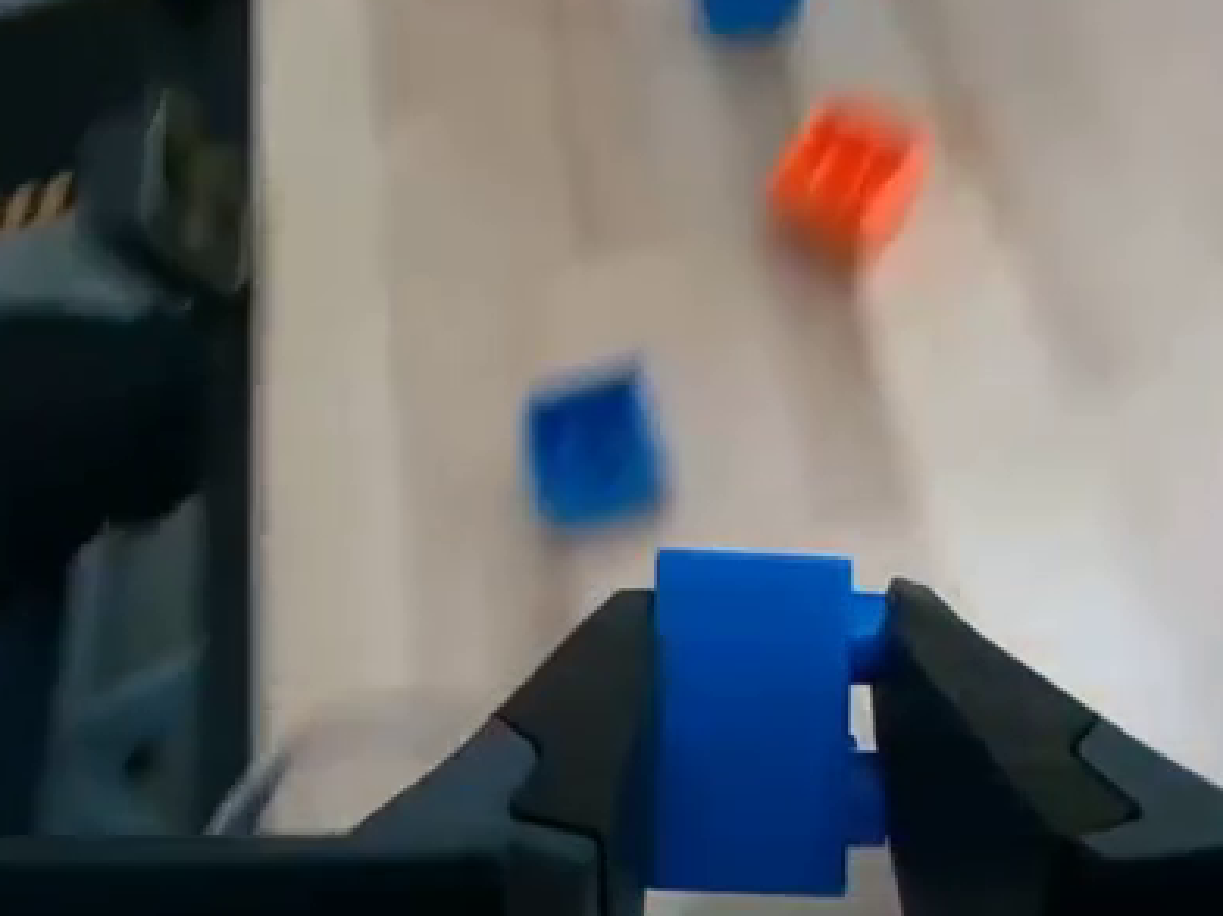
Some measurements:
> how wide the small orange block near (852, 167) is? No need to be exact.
The small orange block near (852, 167): about 4cm.
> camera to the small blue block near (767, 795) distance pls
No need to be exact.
I'd say 9cm.
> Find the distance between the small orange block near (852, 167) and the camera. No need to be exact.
Looks like 28cm.
